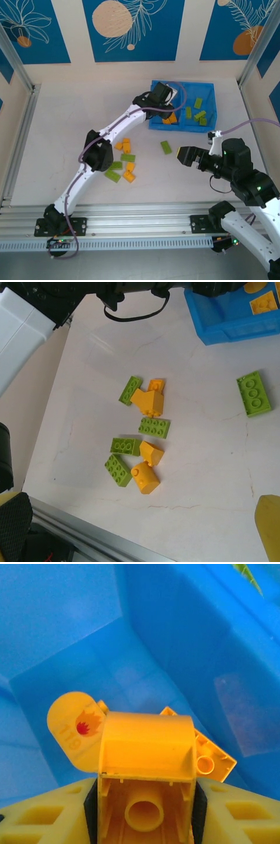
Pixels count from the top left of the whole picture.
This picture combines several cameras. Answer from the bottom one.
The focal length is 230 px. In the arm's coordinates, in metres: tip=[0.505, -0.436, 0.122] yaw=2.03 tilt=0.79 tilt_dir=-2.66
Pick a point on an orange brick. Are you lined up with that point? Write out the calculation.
Orange brick: at (147, 739)
Going straight down, the gripper lands at: (145, 789)
Error right in the image ≈ 0.001 m
Error up in the image ≈ 0.016 m
Image right, in the arm's axes = (cos(yaw), sin(yaw)) = (cos(2.03), sin(2.03)) = (-0.443, 0.896)
Image up, in the arm's axes = (-sin(yaw), cos(yaw)) = (-0.896, -0.443)
Move = error right × image right + error up × image up = 0.001 × (-0.443, 0.896) + 0.016 × (-0.896, -0.443) = (-0.015, -0.006) m
Target = tip + move = (0.505, -0.436) + (-0.015, -0.006) = (0.490, -0.442) m
Distance to move = √((-0.015)² + (-0.006)²) = 0.016 m
Lined up (within 0.02 m)? 0.016 < 0.02, so yes
